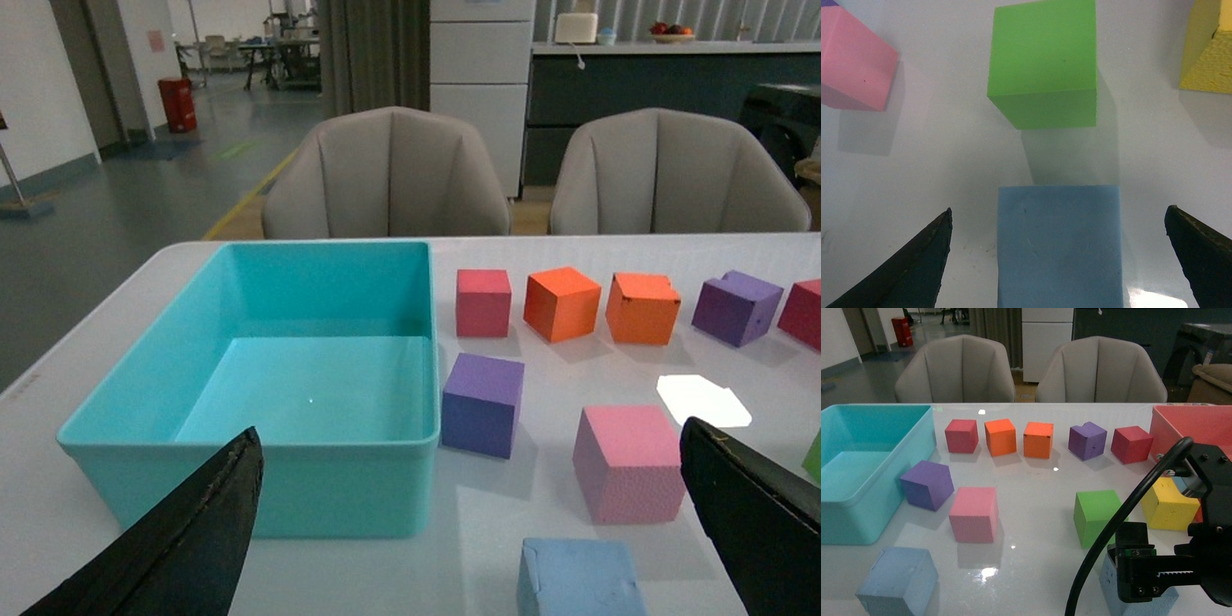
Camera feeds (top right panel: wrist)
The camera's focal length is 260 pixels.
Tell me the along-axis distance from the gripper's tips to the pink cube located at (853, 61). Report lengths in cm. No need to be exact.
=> 14 cm
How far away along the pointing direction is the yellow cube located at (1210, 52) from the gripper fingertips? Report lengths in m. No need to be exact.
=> 0.08 m
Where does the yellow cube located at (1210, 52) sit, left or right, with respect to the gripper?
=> right
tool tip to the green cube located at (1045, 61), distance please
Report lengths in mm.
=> 87 mm
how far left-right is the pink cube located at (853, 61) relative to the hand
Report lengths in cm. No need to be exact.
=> 15 cm left
